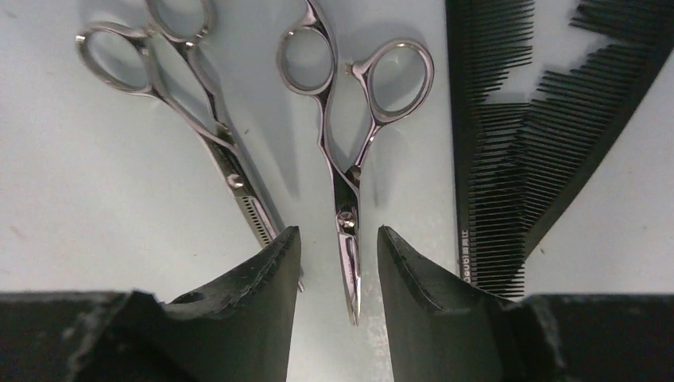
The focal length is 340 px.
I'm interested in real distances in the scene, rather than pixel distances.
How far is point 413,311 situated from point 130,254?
0.561 ft

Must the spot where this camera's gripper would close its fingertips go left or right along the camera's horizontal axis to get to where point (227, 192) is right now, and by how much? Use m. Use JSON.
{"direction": "left", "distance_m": 0.052}

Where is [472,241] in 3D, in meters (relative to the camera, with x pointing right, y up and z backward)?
(0.060, -0.022, -0.155)

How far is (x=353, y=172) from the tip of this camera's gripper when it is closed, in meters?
0.027

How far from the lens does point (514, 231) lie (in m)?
0.150

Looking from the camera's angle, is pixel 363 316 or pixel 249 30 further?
pixel 363 316

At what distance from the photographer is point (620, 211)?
0.472 feet

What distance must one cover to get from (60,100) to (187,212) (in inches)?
2.79

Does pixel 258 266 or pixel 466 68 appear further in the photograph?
pixel 466 68

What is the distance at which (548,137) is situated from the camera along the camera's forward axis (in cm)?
12.9

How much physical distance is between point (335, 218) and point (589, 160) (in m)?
0.105

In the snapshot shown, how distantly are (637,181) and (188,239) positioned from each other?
0.204m

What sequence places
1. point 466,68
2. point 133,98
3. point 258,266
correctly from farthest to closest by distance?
1. point 133,98
2. point 466,68
3. point 258,266

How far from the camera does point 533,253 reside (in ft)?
0.520

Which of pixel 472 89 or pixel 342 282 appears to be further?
pixel 342 282

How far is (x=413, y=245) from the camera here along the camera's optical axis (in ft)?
0.535

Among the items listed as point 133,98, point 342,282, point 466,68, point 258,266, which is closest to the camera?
point 258,266

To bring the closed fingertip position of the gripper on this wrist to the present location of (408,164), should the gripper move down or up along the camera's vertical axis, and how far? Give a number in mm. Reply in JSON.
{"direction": "up", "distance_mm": 29}

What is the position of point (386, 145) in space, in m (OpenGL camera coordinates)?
(0.019, 0.019, -0.140)

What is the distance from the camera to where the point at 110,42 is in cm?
13.1

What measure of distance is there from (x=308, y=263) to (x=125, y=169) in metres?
0.098

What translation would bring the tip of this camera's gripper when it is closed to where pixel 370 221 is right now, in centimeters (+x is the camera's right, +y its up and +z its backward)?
(1.5, 0.4, -0.9)

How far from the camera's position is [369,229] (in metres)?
0.161

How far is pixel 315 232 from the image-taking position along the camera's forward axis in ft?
0.541

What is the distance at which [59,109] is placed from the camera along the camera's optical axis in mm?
147

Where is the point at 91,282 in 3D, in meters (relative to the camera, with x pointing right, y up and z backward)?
(-0.147, -0.053, -0.199)
